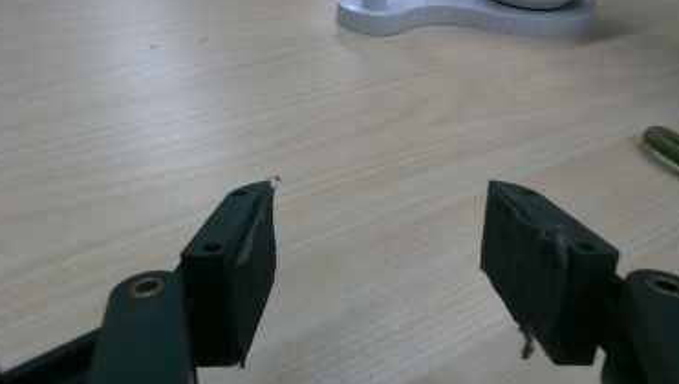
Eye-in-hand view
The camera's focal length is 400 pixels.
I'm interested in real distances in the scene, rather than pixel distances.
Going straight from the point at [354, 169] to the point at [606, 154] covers 13.7 cm.
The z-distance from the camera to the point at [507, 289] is 8.9 cm.
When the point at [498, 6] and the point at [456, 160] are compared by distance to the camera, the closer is the point at [456, 160].
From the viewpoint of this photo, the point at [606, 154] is 20.7 cm away.
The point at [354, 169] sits 18.7 cm from the camera.
